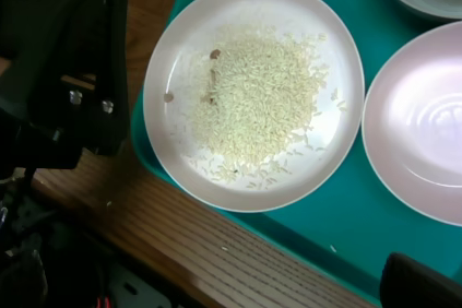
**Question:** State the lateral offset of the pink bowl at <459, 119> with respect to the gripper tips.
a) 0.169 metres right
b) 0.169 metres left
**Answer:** a)

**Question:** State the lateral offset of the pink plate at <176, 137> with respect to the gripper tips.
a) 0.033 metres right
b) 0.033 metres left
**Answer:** b)

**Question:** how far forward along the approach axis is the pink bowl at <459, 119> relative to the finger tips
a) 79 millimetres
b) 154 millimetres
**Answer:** b)

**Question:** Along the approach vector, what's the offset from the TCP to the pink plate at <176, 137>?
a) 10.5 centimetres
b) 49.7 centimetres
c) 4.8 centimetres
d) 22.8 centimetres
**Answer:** d)

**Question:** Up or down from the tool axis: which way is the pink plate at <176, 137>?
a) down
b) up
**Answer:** a)

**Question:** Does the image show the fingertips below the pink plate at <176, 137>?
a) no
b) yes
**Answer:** b)

